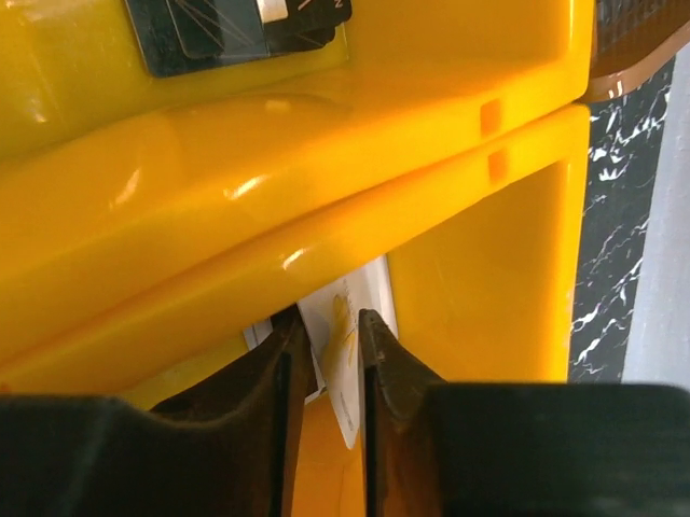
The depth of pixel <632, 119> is 28.4cm.
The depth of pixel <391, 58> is 13.4cm.
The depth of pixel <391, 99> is 8.8cm.
